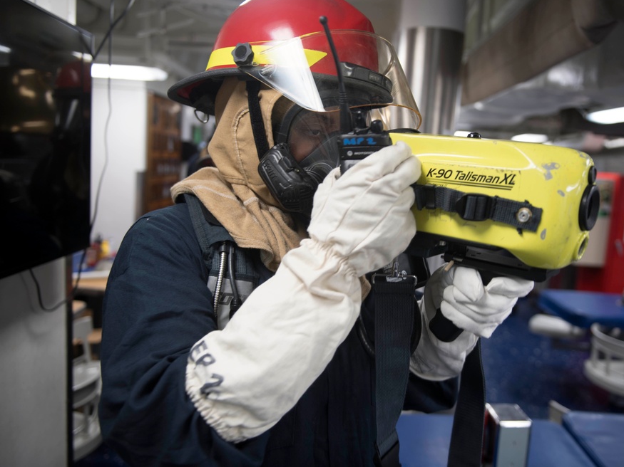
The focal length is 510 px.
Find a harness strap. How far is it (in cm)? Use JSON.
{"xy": [220, 262], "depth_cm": 62.6}
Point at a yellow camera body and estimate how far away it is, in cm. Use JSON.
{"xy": [503, 203], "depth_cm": 55.1}
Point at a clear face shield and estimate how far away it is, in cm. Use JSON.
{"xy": [322, 103], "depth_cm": 65.4}
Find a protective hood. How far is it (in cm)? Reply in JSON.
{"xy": [242, 178], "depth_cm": 70.6}
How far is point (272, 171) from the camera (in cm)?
66.0
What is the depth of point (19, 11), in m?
0.904
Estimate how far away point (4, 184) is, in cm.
90.8
